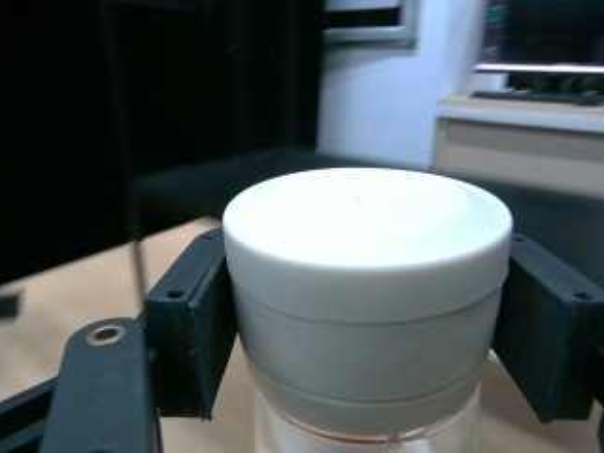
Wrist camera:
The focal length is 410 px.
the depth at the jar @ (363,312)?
Approximately 6.5 centimetres.
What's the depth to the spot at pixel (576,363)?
Approximately 6.8 centimetres.
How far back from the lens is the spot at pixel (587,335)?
Approximately 6.6 centimetres.
